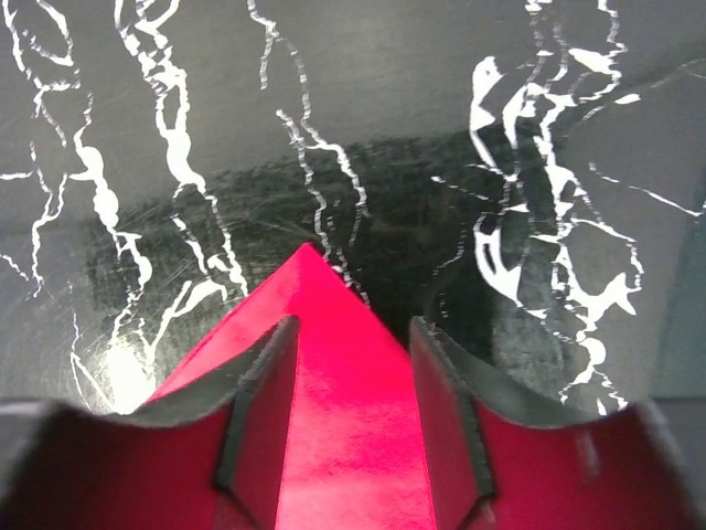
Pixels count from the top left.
So which is further, the spot at (140, 281) or the spot at (278, 407)?
=> the spot at (140, 281)
How far off is the spot at (310, 165) from whoever took this picture, in centimetres? Roughly is fine.
=> 15 cm
Now find how far the spot at (140, 281) is from the spot at (419, 113). In centimetres, please. Roughly is fine.
=> 12 cm
